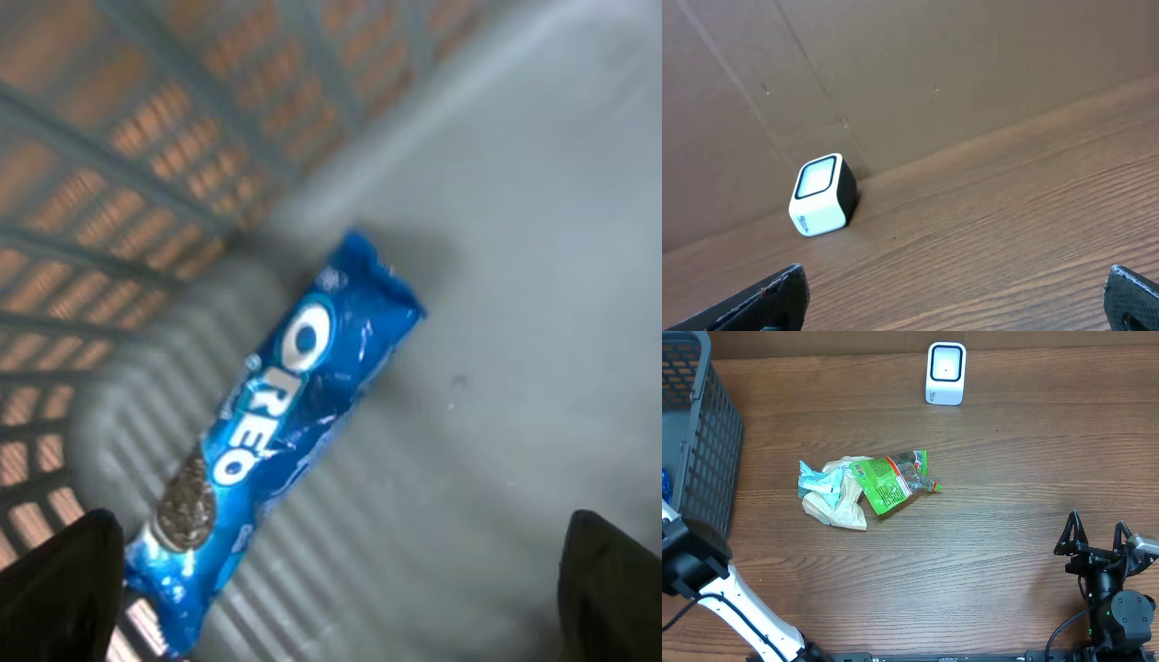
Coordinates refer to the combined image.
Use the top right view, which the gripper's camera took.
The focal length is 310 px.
Input: distance from camera to the scanner @ (822, 197)? I need it in mm.
Output: About 493 mm
Input: How wide should I open the fingers to get around the scanner @ (822, 197)? I need it in mm.
Output: About 115 mm
